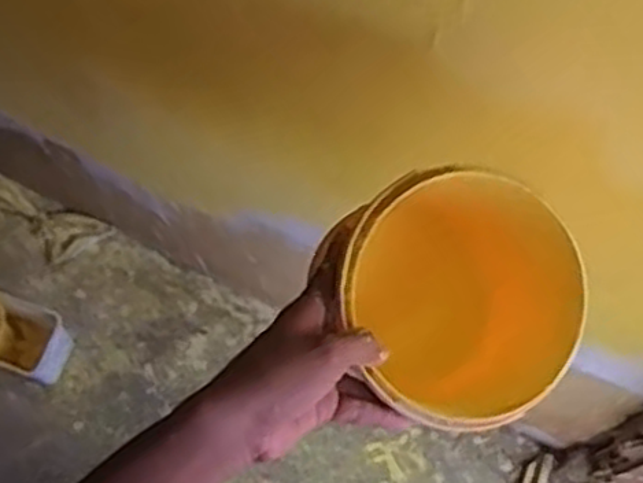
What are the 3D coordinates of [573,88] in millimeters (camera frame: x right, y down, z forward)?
(190, -115, 675)

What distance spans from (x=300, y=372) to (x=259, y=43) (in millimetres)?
418

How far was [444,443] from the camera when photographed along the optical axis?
1.500 m

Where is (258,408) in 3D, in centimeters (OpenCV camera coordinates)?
(-3.5, 9.1, 49.2)

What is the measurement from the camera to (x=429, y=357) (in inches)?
27.74

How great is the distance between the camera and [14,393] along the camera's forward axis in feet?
5.158

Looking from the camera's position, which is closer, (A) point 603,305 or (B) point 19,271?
(A) point 603,305

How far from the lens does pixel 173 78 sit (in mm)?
930

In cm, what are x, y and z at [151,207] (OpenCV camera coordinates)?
(-26.6, -5.3, 140.1)

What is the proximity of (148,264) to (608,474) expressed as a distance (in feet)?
2.776

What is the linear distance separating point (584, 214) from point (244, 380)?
1.539ft

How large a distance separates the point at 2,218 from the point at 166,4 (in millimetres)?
949

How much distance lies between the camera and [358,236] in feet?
1.783

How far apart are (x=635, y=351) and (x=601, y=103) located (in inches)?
16.45

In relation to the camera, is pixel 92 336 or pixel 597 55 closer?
pixel 597 55

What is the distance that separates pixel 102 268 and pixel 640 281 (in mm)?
1032

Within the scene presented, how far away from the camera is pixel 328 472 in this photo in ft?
4.883

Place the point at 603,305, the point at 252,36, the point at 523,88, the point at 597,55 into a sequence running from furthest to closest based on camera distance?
1. the point at 603,305
2. the point at 252,36
3. the point at 523,88
4. the point at 597,55

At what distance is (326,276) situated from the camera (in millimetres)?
561

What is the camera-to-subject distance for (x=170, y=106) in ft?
3.343

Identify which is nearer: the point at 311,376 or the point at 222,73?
the point at 311,376

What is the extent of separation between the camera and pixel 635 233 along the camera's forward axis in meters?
0.830

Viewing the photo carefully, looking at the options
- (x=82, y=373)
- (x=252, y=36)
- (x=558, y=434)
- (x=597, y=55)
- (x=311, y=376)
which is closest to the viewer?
(x=311, y=376)
